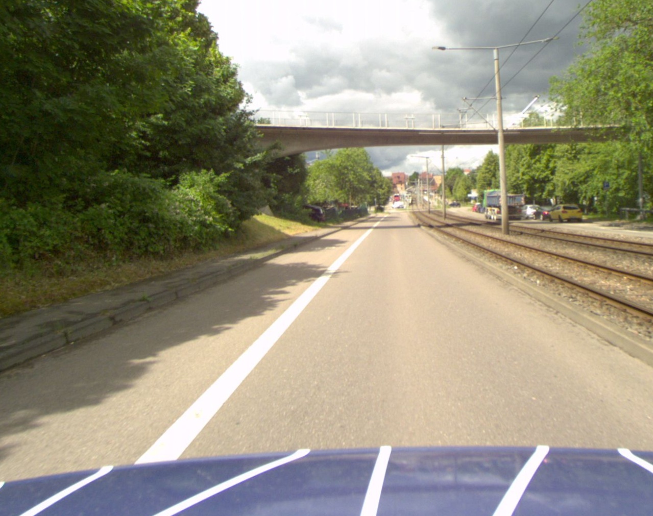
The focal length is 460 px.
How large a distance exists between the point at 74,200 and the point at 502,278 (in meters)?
9.61

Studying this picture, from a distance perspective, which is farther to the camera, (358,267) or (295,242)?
(295,242)

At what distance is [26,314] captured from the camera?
8011mm

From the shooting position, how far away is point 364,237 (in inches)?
1062

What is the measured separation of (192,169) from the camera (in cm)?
1784

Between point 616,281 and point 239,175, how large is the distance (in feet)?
44.2

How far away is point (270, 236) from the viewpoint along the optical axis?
2371 cm

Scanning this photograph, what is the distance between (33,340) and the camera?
251 inches

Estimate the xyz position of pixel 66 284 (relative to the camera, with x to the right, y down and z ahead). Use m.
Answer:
(-4.84, 0.45, 9.71)

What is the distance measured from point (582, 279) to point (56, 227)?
36.4ft

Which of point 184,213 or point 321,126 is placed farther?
point 321,126

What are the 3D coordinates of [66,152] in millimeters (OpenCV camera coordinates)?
(-5367, -2277, 10459)

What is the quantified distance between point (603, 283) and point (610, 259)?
3974 mm

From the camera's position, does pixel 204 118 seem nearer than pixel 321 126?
Yes

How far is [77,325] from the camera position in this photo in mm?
7351

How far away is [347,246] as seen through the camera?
2097cm

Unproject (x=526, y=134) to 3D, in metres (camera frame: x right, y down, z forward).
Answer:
(14.64, -8.91, 31.48)

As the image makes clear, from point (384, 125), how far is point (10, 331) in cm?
3387

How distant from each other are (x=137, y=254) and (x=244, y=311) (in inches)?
197

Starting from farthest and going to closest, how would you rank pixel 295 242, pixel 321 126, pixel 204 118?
pixel 321 126, pixel 295 242, pixel 204 118

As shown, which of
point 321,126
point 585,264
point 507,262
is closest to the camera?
point 585,264

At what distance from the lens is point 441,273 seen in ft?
38.8

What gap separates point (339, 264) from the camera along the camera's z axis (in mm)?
14590
